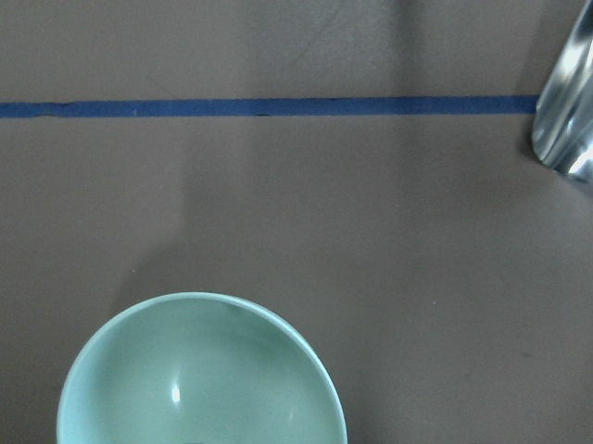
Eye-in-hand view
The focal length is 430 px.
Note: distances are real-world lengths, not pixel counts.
Measure the straight-line distance from the spot at (348, 267) to the spot at (473, 316).
=> About 7.4 centimetres, straight-line.
Estimate how far from the lens the spot at (118, 162) is.
=> It's 25.9 centimetres away.
Taking depth into account, what's the distance between the spot at (536, 302) and the spot at (118, 162)?
=> That's roughly 25.4 centimetres.
Roughly how far is the spot at (28, 74) from the spot at (436, 153) in the actual scene?
=> Approximately 25.1 centimetres.
